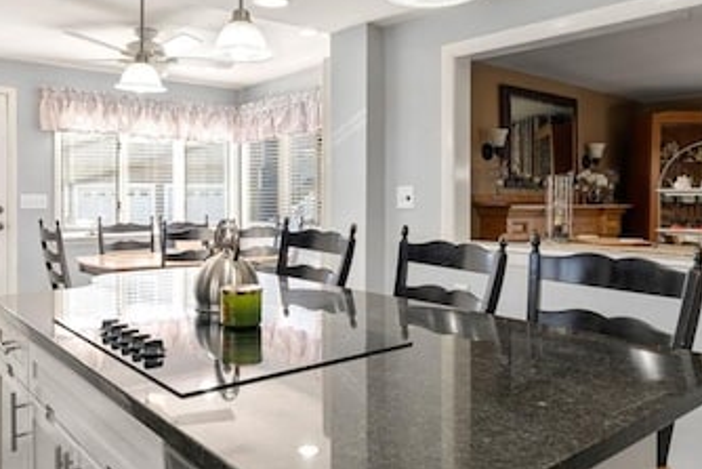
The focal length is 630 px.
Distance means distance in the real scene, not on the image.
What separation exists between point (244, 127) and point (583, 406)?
18.3ft

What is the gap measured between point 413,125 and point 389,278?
91cm

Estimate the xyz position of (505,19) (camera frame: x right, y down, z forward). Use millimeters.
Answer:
(743, -1042, 2984)

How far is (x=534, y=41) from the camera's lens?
2892mm

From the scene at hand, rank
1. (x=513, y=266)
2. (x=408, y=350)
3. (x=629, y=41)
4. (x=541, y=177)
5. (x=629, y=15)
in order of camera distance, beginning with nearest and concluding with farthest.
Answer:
(x=408, y=350), (x=629, y=15), (x=513, y=266), (x=629, y=41), (x=541, y=177)

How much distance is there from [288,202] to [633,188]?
11.9ft

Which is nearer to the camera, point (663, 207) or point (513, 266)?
point (513, 266)

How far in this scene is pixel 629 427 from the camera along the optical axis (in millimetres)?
950

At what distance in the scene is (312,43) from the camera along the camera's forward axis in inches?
181

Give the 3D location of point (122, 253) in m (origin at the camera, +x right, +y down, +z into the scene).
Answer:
(-1.72, 0.13, 4.64)

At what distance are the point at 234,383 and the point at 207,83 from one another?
5.49 metres

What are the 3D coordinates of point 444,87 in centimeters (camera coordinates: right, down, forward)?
(49, -79, 329)

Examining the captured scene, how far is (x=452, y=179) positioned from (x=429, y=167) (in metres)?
0.17

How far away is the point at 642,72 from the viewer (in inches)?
207

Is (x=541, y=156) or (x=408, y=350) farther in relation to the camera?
(x=541, y=156)

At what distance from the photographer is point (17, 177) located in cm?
508

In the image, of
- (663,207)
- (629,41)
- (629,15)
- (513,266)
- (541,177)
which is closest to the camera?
(629,15)

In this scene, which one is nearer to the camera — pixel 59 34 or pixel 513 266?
pixel 513 266

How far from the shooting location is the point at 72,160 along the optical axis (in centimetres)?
538

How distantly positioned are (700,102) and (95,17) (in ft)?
19.7

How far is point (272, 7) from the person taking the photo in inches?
127

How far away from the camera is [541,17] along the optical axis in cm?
283

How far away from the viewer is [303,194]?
583 cm
